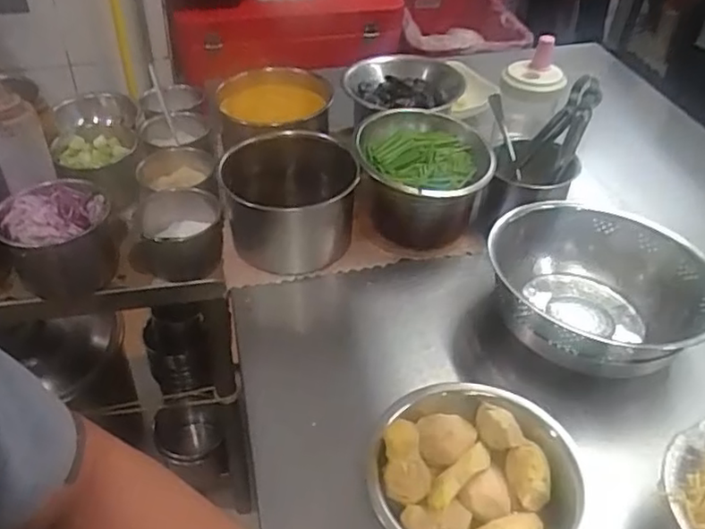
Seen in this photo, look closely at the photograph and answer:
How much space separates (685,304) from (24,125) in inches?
33.33

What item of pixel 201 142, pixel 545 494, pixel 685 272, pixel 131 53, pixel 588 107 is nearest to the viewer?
pixel 545 494

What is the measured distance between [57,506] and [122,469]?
0.161ft

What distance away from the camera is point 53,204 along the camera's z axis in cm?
82.4

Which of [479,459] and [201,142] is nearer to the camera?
[479,459]

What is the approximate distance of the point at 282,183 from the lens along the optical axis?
0.819 m

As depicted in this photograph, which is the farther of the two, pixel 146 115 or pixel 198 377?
pixel 198 377

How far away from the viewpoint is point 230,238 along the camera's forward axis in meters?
0.841

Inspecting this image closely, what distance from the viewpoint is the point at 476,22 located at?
212.6 cm

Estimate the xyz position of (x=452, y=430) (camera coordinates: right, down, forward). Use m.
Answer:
(0.085, 0.144, 0.559)

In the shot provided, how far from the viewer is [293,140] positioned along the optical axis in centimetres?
82.8

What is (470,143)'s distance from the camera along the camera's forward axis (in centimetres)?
84.2

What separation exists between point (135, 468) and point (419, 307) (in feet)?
1.478

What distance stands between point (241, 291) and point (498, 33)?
1.488 meters

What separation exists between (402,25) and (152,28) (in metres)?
0.700

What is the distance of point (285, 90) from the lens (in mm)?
940

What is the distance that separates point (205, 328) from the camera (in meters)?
1.298

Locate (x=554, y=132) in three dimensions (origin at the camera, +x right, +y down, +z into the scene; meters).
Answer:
(0.254, -0.168, 0.840)

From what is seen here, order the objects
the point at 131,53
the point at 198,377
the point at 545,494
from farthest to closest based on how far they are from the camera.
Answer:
the point at 131,53 > the point at 198,377 > the point at 545,494

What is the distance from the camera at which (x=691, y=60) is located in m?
1.447

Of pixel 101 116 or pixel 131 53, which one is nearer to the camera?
pixel 101 116

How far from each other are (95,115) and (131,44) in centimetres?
72.8

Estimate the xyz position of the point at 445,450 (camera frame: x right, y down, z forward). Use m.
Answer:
(0.078, 0.159, 0.549)
